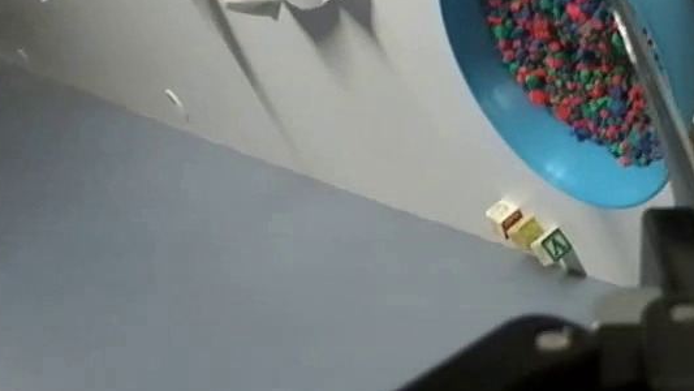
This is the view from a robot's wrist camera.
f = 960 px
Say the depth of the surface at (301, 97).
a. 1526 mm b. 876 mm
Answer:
a.
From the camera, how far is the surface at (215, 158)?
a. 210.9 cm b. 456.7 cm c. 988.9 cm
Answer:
a.
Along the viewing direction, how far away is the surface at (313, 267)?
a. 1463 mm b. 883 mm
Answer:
a.
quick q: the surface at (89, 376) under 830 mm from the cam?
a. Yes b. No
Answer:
b.
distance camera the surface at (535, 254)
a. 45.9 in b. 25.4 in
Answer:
a.
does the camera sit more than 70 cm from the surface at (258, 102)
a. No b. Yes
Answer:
b.
